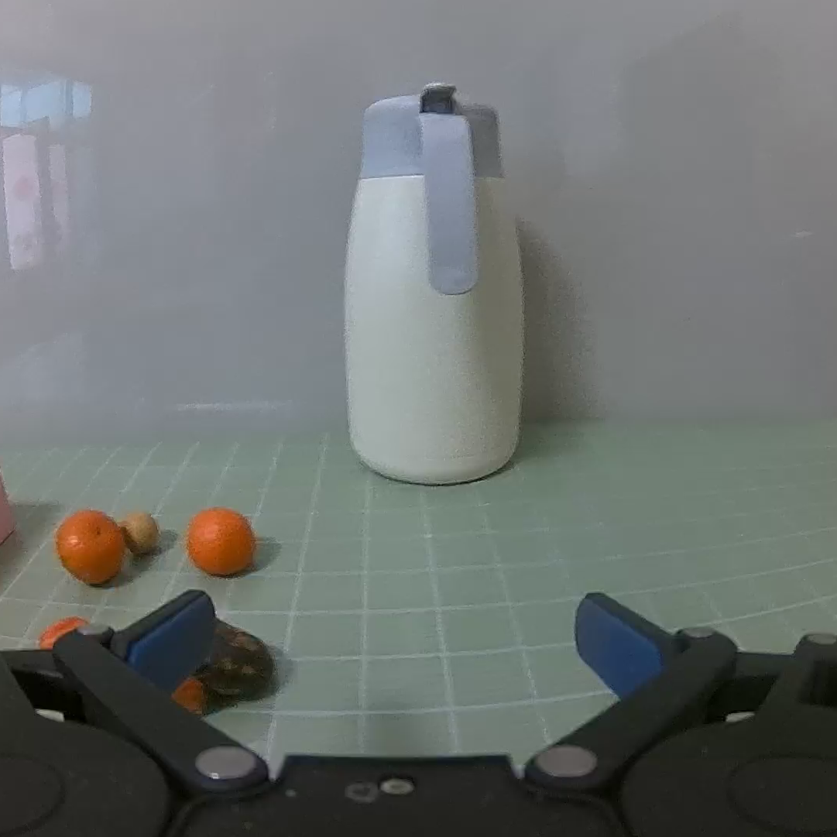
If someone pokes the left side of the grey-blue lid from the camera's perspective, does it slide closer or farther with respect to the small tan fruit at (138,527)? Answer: Farther.
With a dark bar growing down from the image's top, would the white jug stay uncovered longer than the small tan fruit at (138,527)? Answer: No.
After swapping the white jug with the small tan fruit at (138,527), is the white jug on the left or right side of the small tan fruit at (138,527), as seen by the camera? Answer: Left.
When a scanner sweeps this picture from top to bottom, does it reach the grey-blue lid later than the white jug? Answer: No.
